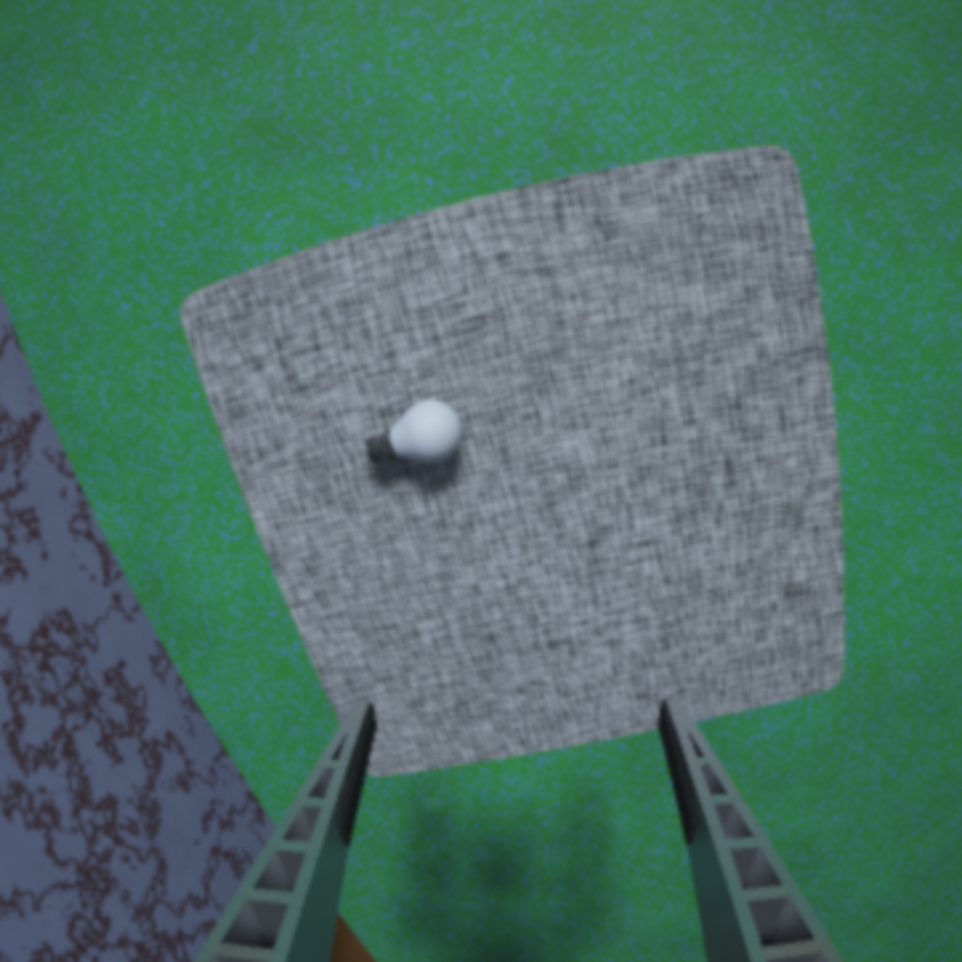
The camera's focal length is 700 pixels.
**Is the gripper lined up with the bulb @ (418, 434) to within 3.7 cm?**
nope

**I'm trying to aim at point (676, 123) — tell me the sideways and up/down shift. No need to be exact.**
6 cm to the right, 16 cm up

**What distance is point (264, 734) from the robot's fingertips? No need to be exact.**
23 cm

**how much distance between gripper fingers and point (219, 665)
No need to be exact.**
23 cm

**What's the approach distance from the fingertips to point (676, 123)? No need to be exact.**
15 cm

